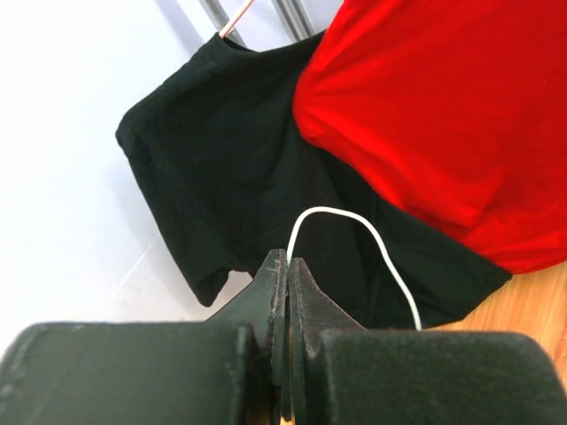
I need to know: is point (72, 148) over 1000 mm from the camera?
No

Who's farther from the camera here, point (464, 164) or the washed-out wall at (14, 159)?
point (464, 164)

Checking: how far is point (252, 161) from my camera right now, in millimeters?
397

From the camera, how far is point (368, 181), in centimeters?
44.9

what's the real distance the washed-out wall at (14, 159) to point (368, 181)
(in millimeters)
381

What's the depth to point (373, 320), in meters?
0.543

